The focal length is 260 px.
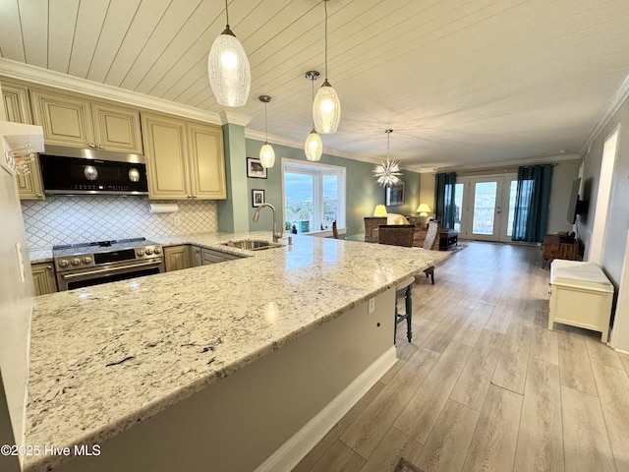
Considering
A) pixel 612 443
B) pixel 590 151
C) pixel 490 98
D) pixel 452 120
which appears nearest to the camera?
pixel 612 443

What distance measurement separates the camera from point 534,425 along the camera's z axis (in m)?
1.50

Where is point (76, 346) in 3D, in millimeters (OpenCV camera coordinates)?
(-684, 317, 734)

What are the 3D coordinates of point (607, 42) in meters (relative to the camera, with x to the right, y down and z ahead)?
(2.06, -1.36, 1.80)

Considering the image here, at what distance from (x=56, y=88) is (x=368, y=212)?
5532mm

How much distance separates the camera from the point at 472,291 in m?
3.63

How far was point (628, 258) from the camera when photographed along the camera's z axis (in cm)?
204

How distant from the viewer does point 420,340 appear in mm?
2402

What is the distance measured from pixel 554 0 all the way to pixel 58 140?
12.3 feet

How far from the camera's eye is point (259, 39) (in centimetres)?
176

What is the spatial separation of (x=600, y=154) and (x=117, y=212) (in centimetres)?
647

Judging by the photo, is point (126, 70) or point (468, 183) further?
point (468, 183)

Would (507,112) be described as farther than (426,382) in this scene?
Yes

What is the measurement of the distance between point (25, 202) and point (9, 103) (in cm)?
83

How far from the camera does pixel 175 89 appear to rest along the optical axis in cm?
255

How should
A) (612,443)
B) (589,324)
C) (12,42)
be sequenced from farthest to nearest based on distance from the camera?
(589,324)
(12,42)
(612,443)

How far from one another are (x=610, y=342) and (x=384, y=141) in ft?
12.5

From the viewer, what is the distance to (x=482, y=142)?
15.8 feet

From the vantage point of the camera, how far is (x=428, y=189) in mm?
8828

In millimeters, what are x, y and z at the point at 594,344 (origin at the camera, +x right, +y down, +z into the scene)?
(2489, 967, 2277)

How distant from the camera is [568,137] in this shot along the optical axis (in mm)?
4457

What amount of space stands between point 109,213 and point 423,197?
28.5ft

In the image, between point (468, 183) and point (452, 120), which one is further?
point (468, 183)
